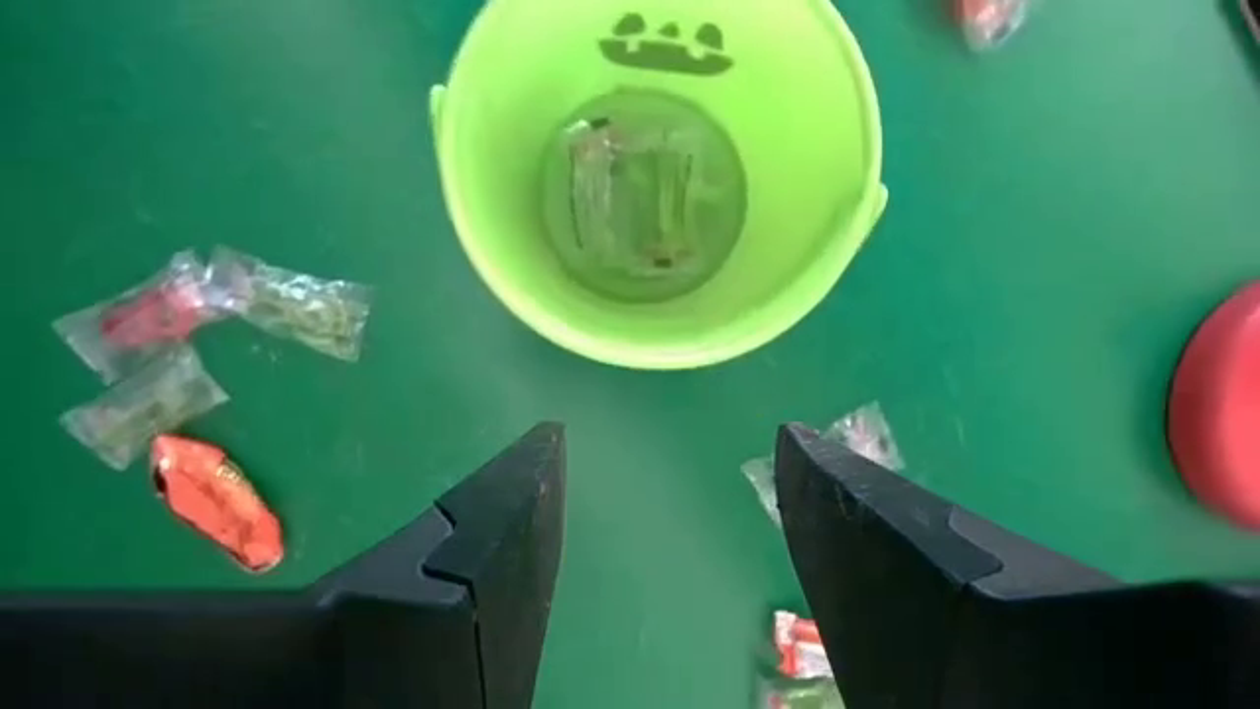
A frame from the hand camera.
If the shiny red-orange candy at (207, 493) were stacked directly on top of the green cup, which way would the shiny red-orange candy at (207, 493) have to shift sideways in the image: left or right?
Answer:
Right.
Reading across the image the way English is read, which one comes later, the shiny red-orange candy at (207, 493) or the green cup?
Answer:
The green cup.
